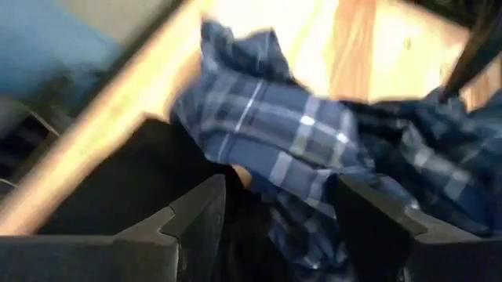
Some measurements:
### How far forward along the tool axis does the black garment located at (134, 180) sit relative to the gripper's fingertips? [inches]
For the fingertips to be even with the black garment located at (134, 180), the arm must advance 2.7 in.

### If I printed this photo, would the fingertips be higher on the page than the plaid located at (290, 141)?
No.

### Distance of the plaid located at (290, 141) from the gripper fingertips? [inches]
The plaid located at (290, 141) sits 0.8 in from the gripper's fingertips.

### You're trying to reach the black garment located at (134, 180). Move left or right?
From the hand's current position, the black garment located at (134, 180) is to the left.

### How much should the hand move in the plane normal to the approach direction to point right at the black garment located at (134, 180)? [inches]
The in-plane displacement from the gripper axis to the black garment located at (134, 180) amounts to 3.9 in left and 1.4 in down.

